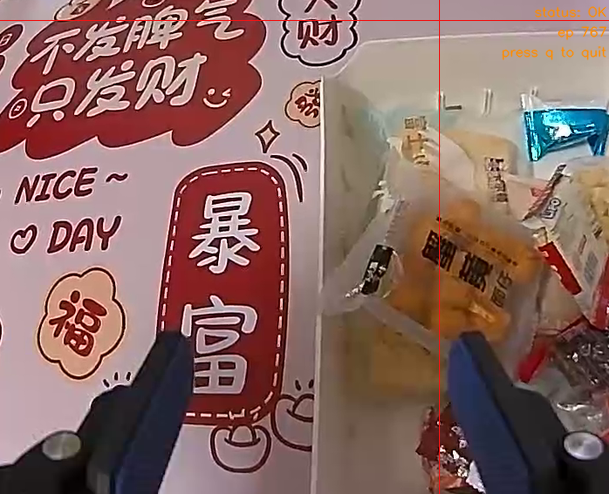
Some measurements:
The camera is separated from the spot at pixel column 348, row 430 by 0.296 m.
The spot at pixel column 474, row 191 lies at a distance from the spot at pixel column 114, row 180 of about 0.297 m.
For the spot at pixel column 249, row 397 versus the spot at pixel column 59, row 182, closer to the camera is the spot at pixel column 249, row 397.
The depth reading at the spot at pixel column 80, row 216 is 0.428 m.
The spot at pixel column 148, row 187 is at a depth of 0.430 m.
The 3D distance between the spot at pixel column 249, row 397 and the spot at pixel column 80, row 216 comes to 0.220 m.
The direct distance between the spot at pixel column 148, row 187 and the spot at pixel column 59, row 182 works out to 0.099 m.
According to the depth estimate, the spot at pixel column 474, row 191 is 0.342 m from the camera.
